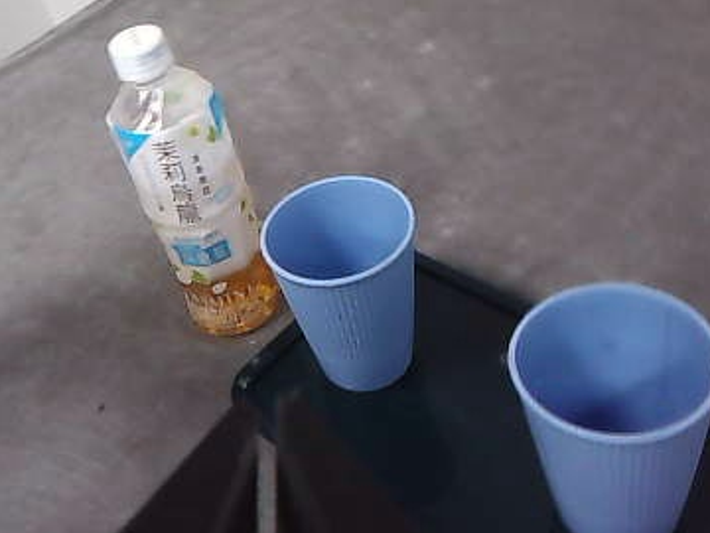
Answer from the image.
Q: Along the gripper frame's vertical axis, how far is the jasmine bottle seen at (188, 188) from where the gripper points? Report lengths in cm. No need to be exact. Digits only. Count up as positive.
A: -10
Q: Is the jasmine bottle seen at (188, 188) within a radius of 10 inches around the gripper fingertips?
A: no
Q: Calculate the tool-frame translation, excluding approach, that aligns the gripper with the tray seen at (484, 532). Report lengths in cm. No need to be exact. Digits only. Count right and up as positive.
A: (11, -23)
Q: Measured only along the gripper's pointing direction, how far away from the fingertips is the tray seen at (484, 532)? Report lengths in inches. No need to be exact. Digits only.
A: 10
